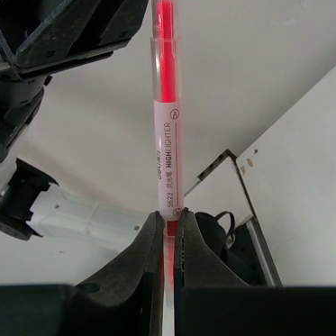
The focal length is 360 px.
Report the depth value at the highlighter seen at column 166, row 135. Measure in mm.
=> 124 mm
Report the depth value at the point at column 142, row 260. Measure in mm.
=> 92 mm
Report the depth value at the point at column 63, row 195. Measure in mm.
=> 494 mm
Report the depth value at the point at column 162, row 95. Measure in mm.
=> 117 mm
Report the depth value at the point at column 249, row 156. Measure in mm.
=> 673 mm
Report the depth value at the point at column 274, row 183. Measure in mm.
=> 564 mm
